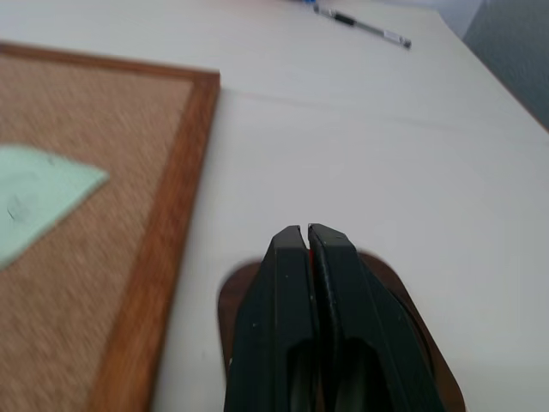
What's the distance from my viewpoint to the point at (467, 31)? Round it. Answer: 62 centimetres
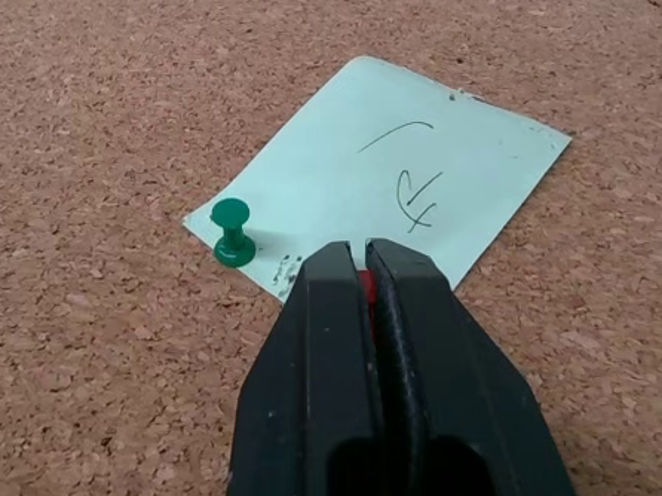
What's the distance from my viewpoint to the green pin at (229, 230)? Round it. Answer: 10 centimetres
